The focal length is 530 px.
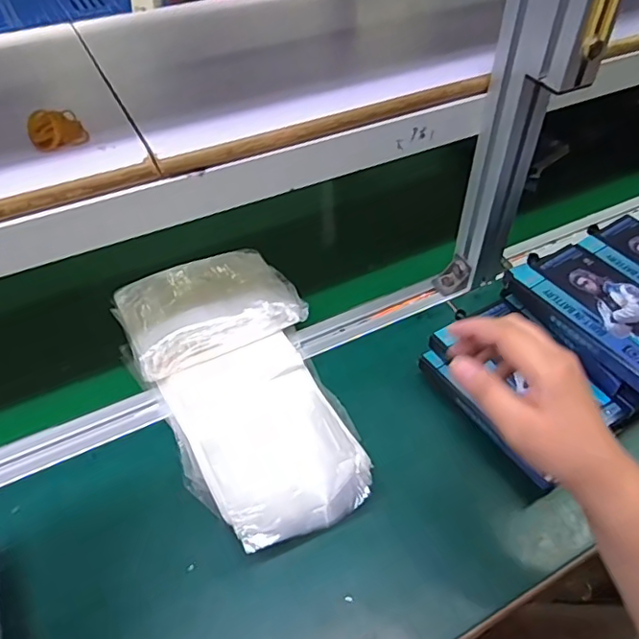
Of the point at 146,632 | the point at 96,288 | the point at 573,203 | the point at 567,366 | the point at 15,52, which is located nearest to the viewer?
the point at 567,366

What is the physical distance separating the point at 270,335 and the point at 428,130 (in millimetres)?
253

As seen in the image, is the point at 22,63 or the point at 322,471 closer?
the point at 322,471

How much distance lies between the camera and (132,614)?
40.4cm

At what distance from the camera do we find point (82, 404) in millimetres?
562

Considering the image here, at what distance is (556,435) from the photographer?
1.047ft

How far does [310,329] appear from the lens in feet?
2.024

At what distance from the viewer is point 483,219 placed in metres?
0.571

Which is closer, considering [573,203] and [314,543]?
[314,543]

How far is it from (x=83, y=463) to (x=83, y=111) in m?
0.379

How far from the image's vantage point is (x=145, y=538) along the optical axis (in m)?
0.442

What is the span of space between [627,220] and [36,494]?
656mm

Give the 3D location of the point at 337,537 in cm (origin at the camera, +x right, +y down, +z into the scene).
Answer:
(1.5, 18.4, 44.0)

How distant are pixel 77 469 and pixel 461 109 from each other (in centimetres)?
48.3

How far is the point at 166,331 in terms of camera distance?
0.520 m

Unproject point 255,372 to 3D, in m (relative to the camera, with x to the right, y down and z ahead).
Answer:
(-0.064, 0.055, 0.544)

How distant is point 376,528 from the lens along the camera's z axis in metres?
0.450

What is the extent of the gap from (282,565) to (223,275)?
1.009ft

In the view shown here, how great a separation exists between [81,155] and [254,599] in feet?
1.169

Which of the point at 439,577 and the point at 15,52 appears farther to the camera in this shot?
the point at 15,52

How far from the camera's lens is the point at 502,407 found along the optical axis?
33.1cm

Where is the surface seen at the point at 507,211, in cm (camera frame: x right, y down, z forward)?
(19.9, -11.4, 56.3)

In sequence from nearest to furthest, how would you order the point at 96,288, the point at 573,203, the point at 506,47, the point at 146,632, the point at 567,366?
1. the point at 567,366
2. the point at 146,632
3. the point at 506,47
4. the point at 96,288
5. the point at 573,203
